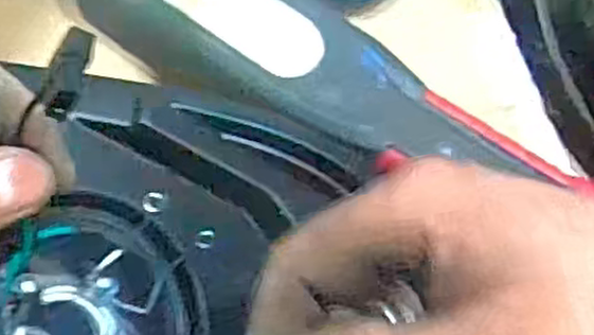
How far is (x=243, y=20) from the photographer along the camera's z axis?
1.282 ft

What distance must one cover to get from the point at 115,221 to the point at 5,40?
0.667 ft

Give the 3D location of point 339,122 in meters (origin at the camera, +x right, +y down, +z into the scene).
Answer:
(0.020, -0.022, 0.382)

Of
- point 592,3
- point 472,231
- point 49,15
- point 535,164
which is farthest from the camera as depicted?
point 592,3

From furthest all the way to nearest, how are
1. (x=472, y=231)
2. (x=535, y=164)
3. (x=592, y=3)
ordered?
(x=592, y=3)
(x=535, y=164)
(x=472, y=231)

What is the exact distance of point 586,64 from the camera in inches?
22.57

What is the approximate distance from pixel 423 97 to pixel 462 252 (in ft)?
0.637

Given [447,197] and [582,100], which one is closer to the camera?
[447,197]

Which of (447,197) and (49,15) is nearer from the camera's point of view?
(447,197)

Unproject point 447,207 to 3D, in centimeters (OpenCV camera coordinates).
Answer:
(3.7, 1.0, 20.3)

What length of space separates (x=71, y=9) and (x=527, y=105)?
0.834 ft

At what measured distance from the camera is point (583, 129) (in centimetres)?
58.8

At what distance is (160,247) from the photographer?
26.4 cm

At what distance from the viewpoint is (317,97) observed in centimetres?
38.3

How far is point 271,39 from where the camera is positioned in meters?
0.389

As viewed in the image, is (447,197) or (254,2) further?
(254,2)

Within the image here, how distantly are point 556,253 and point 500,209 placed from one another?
0.053 feet

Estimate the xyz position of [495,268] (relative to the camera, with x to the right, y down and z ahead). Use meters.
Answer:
(0.047, 0.024, 0.195)

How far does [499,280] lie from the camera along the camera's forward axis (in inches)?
7.62

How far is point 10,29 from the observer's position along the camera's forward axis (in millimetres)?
415

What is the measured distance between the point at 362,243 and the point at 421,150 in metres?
0.173

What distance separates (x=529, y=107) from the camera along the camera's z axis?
439 millimetres

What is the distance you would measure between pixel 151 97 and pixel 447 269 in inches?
5.19
